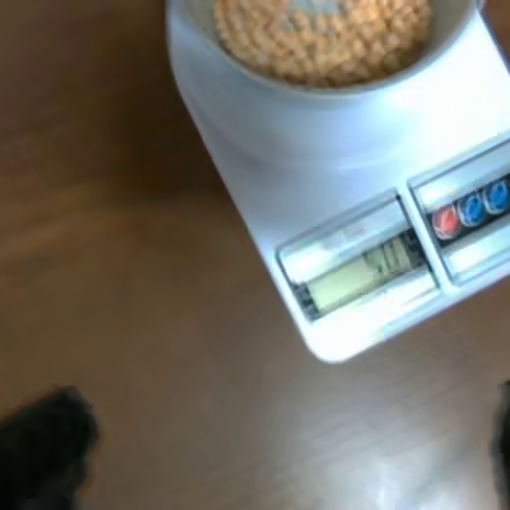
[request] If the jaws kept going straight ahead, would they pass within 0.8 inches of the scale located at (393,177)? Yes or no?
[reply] no
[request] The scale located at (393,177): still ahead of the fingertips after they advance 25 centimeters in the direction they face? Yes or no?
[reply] no
